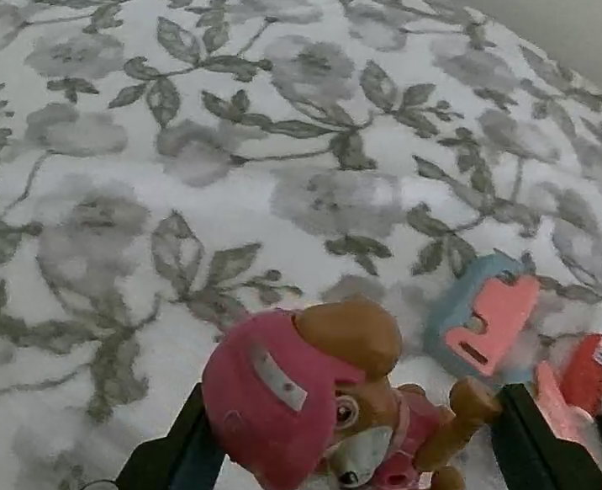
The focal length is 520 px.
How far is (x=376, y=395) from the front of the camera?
0.301 ft

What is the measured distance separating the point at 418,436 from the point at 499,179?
256 millimetres

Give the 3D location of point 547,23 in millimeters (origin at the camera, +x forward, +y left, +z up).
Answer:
(428, -234, 219)

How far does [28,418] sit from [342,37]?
0.326 m

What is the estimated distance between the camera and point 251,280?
0.830 ft

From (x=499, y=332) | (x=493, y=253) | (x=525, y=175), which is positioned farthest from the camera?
(x=525, y=175)

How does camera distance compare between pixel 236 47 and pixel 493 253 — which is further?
pixel 236 47

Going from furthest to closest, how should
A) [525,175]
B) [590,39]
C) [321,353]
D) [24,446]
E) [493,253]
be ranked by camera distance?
[590,39]
[525,175]
[493,253]
[24,446]
[321,353]

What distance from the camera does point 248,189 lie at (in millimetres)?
271

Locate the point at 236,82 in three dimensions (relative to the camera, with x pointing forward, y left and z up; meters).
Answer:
(0.324, 0.043, 0.105)

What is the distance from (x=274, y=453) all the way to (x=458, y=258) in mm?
220

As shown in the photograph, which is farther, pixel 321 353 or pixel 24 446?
pixel 24 446

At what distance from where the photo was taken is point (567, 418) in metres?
0.222

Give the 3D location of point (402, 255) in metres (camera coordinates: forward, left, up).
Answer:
(0.277, -0.055, -0.006)

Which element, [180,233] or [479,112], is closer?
[180,233]

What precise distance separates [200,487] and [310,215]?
20.2 centimetres

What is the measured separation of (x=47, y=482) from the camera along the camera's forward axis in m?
0.187

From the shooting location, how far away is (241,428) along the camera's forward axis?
0.088m

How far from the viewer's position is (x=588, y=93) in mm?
403

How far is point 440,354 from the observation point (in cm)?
24.3

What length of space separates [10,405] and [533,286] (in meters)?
0.270

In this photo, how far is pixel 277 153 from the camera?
0.978 ft

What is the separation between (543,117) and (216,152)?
0.255 m
